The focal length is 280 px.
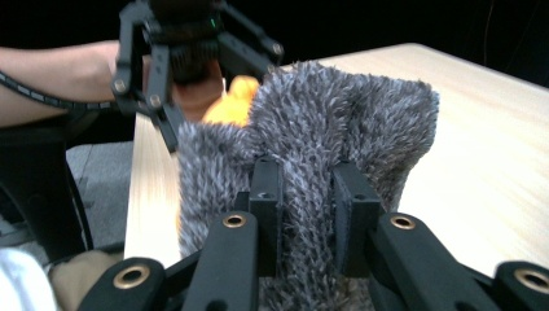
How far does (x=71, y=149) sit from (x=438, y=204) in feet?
6.124

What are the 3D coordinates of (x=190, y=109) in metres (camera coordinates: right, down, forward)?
(-0.071, -0.040, 0.241)

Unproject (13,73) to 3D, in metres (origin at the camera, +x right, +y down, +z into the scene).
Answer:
(-0.257, -0.082, 0.276)

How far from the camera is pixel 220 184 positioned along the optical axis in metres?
0.091

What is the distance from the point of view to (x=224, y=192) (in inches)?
3.61

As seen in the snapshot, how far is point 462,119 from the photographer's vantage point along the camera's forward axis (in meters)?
0.374

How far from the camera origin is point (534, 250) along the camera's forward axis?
0.219 metres

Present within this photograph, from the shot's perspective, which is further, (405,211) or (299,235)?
(405,211)

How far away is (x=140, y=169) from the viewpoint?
1.087 feet

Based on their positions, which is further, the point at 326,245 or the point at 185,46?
the point at 185,46

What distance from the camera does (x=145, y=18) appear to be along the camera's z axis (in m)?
0.184

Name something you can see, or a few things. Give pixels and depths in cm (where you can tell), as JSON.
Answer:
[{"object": "sock", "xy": [311, 156], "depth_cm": 8.8}, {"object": "toy", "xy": [235, 99]}]

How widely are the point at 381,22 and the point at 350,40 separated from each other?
0.524 feet

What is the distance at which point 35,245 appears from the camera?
1.057 m

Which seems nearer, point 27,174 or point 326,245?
point 326,245

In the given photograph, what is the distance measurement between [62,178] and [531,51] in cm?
177.8

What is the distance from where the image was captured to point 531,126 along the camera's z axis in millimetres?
352

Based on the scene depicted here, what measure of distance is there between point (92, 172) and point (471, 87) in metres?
1.588
